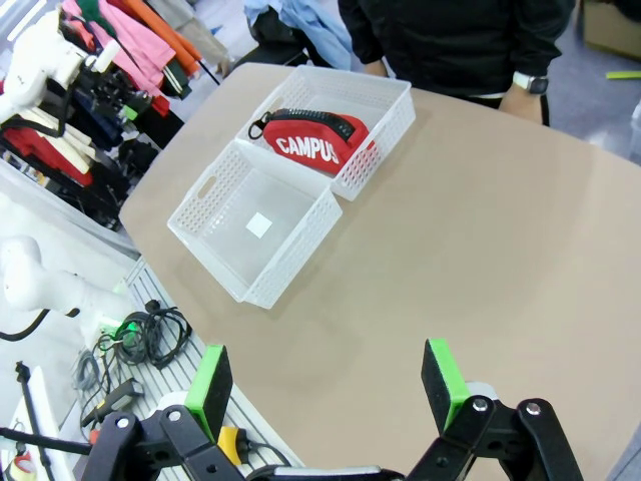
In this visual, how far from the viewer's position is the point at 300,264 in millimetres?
554

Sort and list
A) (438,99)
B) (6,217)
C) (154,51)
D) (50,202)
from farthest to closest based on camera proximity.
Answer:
(50,202)
(154,51)
(6,217)
(438,99)

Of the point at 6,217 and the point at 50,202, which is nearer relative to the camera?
the point at 6,217

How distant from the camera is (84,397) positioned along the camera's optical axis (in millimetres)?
898

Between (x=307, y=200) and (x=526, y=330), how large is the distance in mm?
399

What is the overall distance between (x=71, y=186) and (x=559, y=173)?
243.9cm

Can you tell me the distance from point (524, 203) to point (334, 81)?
427mm

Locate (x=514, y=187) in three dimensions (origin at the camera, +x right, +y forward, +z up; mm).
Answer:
(269, 453, 83)

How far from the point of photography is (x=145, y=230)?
2.745 ft

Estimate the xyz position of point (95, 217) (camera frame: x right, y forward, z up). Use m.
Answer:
(-1.690, 2.377, 0.225)

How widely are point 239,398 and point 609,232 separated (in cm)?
68.8

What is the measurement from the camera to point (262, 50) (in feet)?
7.06

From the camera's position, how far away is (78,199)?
209.7 cm

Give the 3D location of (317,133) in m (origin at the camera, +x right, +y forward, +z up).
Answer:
(-0.004, 0.559, 0.181)

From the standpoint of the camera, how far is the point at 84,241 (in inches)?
70.04

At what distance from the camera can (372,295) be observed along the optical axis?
0.49m

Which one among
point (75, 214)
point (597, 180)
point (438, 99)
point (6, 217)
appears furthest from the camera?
point (75, 214)

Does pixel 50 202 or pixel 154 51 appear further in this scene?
pixel 50 202

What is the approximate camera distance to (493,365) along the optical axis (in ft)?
1.23

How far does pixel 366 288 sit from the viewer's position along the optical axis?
49.6 cm

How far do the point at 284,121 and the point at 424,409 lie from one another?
0.48m

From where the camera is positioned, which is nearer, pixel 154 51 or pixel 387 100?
pixel 387 100

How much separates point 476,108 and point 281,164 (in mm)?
342
